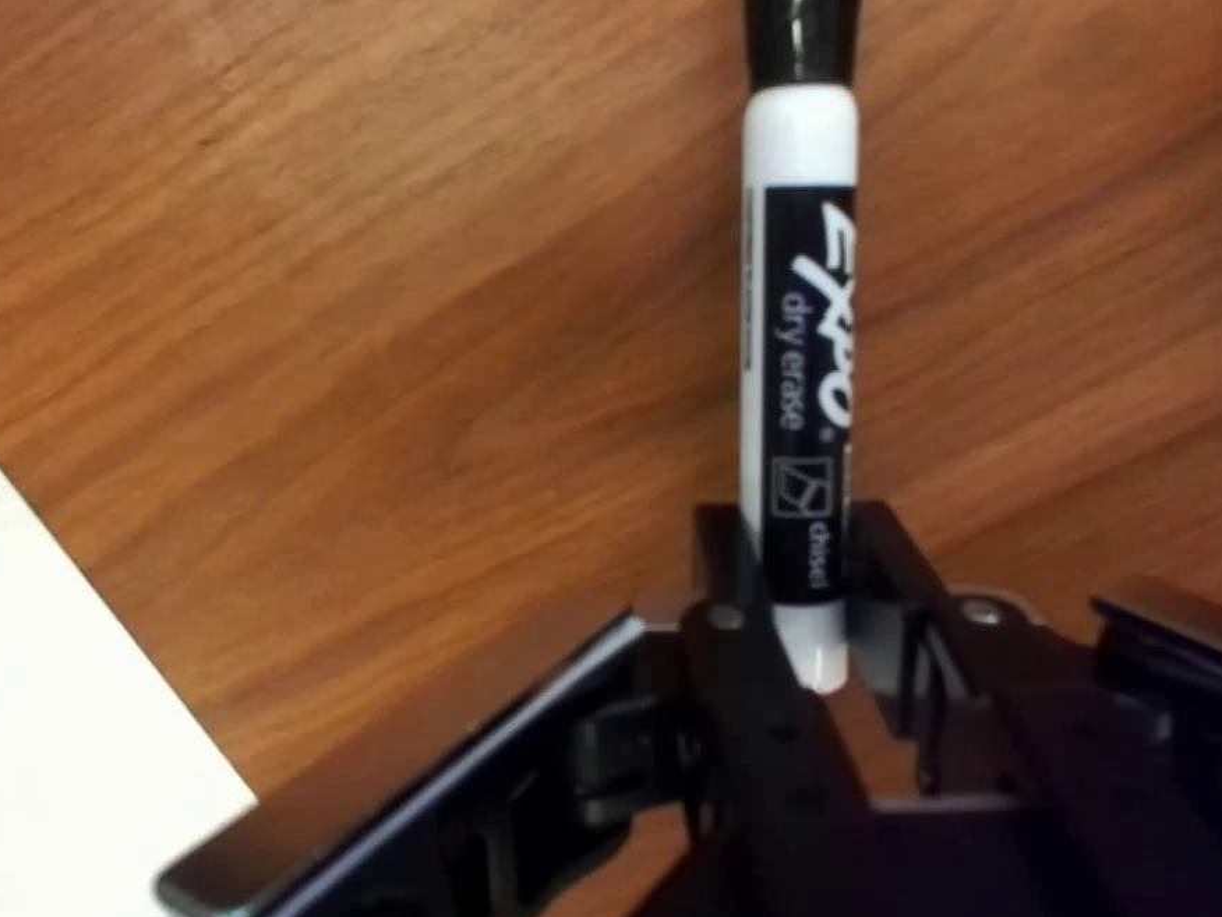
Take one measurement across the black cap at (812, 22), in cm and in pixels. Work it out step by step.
True size ≈ 1.6 cm
Edges: (744, 22), (858, 22)
Apparent size = 858 - 744 = 114 px
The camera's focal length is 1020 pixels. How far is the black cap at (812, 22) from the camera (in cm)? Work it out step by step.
Distance = focal length · true size / apparent size = 1020 · 1.6 / 114 = 14.3 cm
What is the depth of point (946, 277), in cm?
19.4
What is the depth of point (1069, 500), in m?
0.207
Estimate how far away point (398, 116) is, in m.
0.187
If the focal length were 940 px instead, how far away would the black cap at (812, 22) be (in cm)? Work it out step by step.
Distance = focal length · true size / apparent size = 940 · 1.6 / 114 = 13.2 cm
